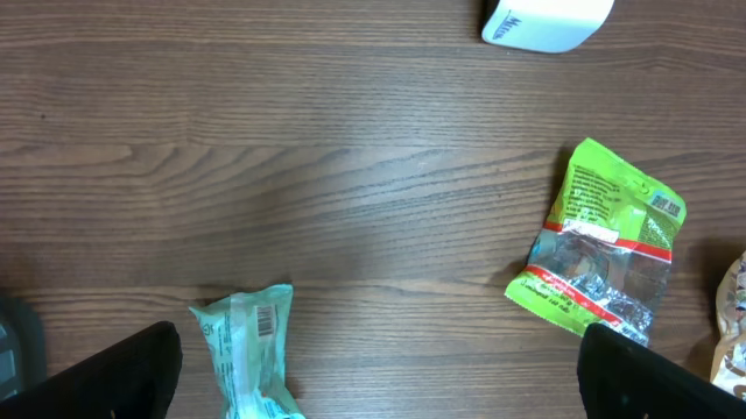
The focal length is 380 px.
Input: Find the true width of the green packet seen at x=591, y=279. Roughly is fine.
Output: Roughly 121 millimetres.
